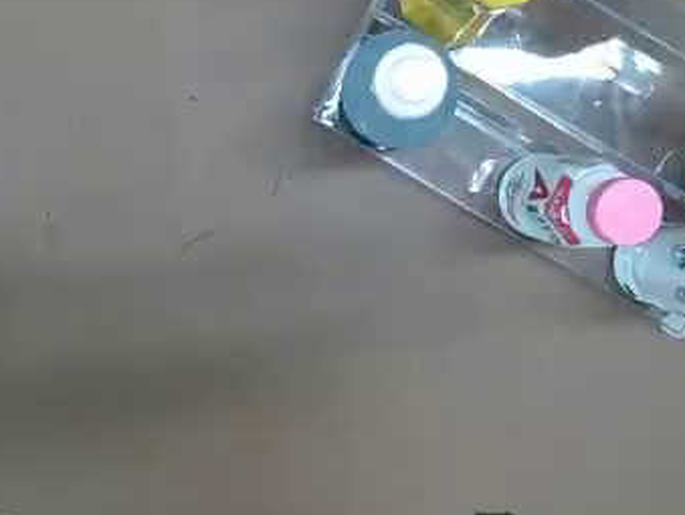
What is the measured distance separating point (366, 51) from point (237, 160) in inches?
8.38

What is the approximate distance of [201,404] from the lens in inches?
26.22

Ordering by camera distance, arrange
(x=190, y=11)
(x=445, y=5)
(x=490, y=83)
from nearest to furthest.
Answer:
(x=445, y=5), (x=490, y=83), (x=190, y=11)

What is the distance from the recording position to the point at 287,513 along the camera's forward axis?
681 millimetres

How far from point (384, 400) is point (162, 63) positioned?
33.7 centimetres

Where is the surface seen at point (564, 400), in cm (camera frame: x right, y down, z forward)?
(18.8, 12.2, 67.5)

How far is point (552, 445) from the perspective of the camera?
2.231 feet

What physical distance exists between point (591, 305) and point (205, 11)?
400mm

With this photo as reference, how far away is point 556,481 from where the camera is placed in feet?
2.245

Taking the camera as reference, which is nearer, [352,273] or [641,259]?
[641,259]

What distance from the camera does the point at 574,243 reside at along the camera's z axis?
0.513 metres

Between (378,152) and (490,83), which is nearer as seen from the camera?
(490,83)

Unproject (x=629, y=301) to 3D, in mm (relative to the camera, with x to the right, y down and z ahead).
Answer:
(238, 37, 666)

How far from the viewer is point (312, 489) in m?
0.679

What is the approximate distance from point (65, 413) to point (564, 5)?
0.523 metres

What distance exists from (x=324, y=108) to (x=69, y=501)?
40.6 centimetres

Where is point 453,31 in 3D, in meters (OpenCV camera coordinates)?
(0.070, -0.144, 0.498)

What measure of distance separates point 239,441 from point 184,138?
10.31 inches

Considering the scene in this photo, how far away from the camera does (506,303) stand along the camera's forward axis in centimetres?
66.3

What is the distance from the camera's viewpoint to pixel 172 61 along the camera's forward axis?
62.8cm

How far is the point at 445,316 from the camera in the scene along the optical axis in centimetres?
66.3

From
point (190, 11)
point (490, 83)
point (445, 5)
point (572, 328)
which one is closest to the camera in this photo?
point (445, 5)
